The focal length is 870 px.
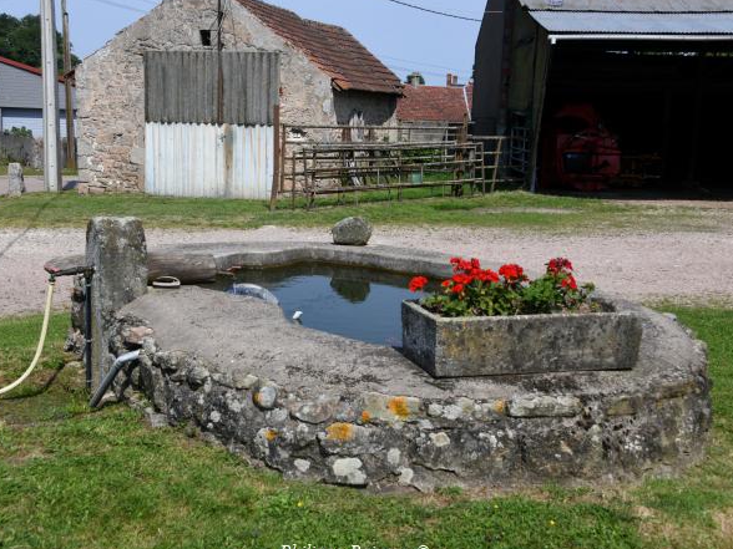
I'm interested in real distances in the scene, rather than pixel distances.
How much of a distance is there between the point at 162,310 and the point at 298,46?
1515 centimetres

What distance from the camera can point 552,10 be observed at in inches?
798

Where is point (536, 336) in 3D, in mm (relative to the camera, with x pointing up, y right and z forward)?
(-349, 953, 4892)

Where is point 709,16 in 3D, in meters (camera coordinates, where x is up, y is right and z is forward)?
(5.94, 7.90, 20.15)

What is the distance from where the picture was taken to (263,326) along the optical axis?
5.80 meters

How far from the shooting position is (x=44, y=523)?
4072 mm

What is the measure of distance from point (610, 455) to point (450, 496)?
909 mm

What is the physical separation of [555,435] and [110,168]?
18558 mm

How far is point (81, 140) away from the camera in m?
21.2

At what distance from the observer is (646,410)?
15.7 feet

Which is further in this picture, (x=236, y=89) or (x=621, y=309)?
(x=236, y=89)

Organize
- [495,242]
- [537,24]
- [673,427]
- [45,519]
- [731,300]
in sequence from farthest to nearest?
[537,24] → [495,242] → [731,300] → [673,427] → [45,519]

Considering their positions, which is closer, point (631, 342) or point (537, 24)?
point (631, 342)

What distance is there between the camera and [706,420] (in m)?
5.14

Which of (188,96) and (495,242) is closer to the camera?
(495,242)

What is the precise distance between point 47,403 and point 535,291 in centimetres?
370

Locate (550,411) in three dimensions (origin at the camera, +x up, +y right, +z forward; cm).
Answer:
(-73, 97, 463)

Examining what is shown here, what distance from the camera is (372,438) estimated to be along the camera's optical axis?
15.1 feet

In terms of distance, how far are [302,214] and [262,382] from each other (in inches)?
485

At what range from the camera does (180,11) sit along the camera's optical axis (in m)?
20.5

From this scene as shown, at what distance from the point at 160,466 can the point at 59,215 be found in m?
12.8

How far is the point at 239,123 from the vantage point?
20.5 m

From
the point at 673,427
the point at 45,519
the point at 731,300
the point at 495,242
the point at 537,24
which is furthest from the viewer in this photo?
the point at 537,24
